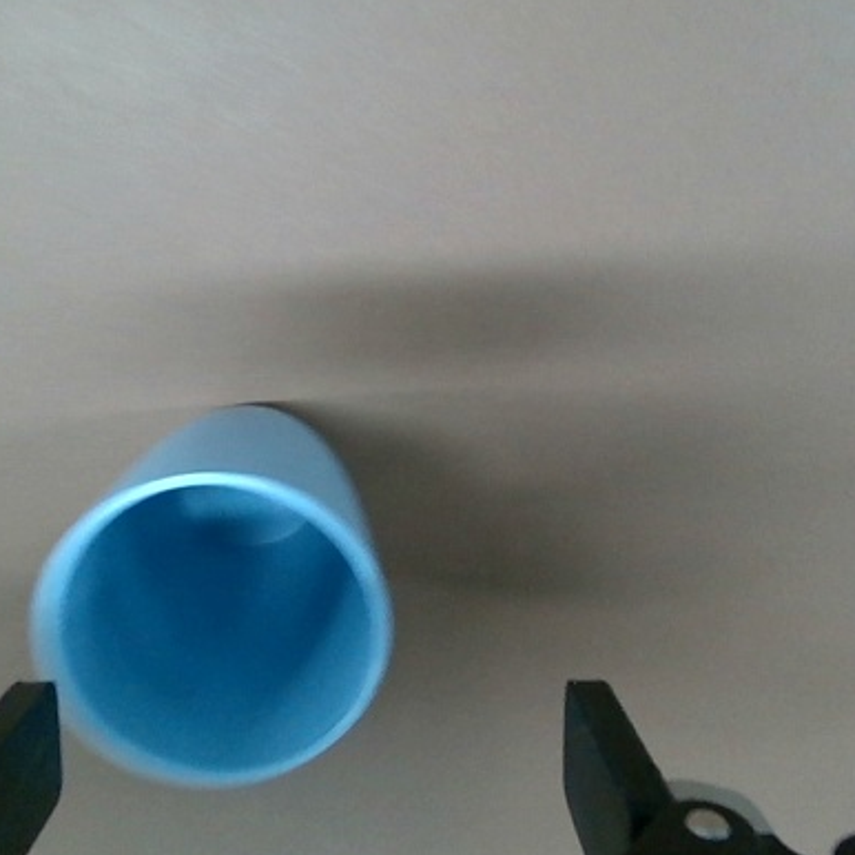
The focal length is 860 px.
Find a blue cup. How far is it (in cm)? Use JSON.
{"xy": [211, 610], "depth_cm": 25.6}
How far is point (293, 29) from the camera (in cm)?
25.4
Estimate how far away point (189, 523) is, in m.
0.284
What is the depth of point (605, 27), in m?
0.258
